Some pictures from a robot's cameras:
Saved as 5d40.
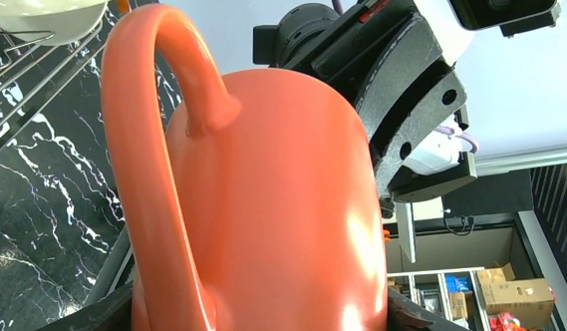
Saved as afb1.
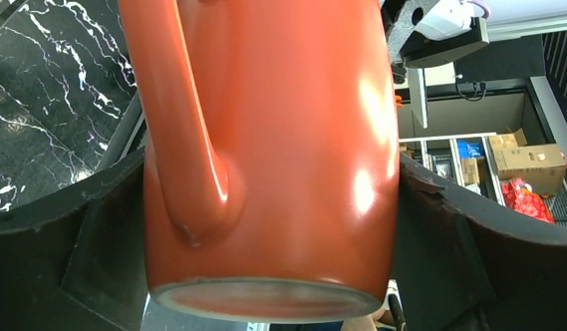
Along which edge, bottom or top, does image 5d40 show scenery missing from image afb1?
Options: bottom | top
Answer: top
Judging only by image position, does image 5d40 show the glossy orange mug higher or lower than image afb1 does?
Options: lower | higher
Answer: lower
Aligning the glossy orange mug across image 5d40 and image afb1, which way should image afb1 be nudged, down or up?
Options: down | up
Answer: down
